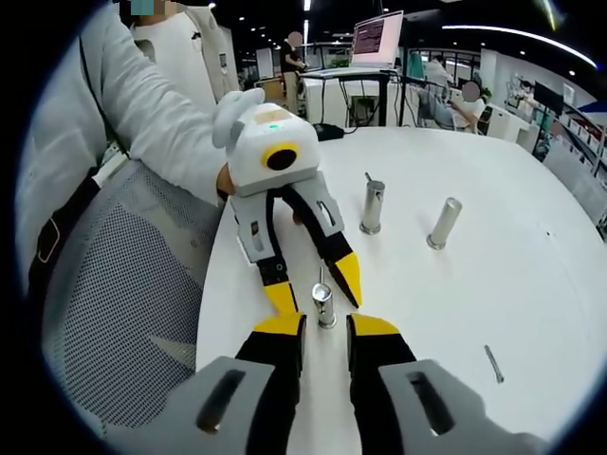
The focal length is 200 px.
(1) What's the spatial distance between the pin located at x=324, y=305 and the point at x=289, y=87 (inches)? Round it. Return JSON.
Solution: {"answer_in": 153}
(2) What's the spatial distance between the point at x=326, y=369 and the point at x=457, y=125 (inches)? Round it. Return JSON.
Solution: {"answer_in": 97}
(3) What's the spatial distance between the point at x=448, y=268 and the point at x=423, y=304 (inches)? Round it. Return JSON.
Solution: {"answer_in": 2}
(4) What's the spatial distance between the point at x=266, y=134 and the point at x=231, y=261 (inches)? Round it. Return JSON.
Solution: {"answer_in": 6}
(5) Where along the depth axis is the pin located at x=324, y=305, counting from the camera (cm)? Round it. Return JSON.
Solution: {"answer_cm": 13}
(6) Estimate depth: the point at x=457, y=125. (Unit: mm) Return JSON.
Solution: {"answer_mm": 1578}
